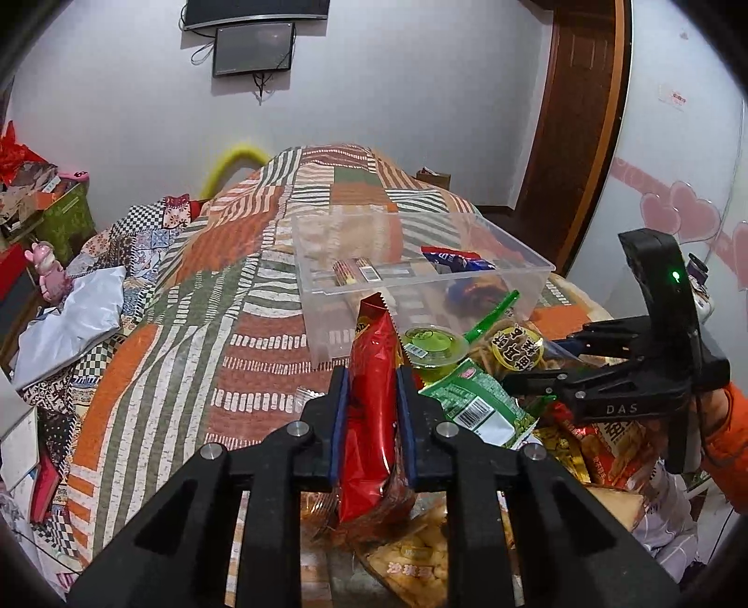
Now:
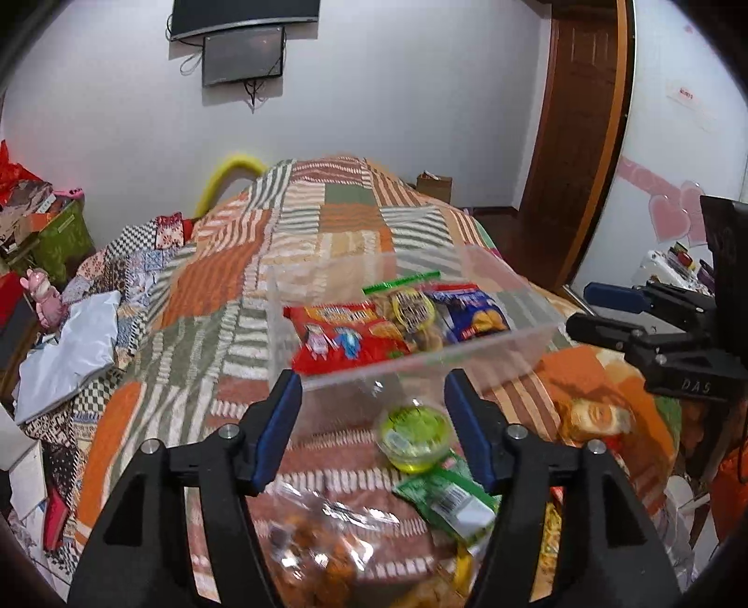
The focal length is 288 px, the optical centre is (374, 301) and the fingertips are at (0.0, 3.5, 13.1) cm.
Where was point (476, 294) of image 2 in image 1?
[476, 260]
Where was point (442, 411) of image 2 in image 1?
[452, 333]
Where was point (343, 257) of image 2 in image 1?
[355, 222]
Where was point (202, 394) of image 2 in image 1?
[221, 330]
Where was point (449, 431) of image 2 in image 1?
[461, 345]
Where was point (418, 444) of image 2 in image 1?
[434, 353]
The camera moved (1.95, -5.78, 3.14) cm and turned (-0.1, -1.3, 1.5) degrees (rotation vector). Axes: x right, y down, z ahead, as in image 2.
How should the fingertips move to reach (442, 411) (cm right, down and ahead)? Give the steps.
Same point in image 1: (452, 333)
Lens distortion: too large to triangulate
Estimated depth: about 19.8 cm
Right of the camera: about 5.0 cm
Down from the camera: about 8.2 cm
Offset = (right, down, depth) - fingertips = (5.0, 8.2, 19.8) - (0.0, 3.5, 13.1) = (5.0, 4.7, 6.7) cm
Between the fingers? no
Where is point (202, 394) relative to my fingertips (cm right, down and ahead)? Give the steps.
Same point in image 1: (221, 330)
Lens distortion: too large to triangulate
Estimated depth: about 22.9 cm
Right of the camera: about -16.6 cm
Down from the camera: about 8.9 cm
Offset = (right, down, depth) - fingertips = (-16.6, 8.9, 22.9) - (0.0, 3.5, 13.1) = (-16.6, 5.4, 9.8) cm
Between the fingers? no
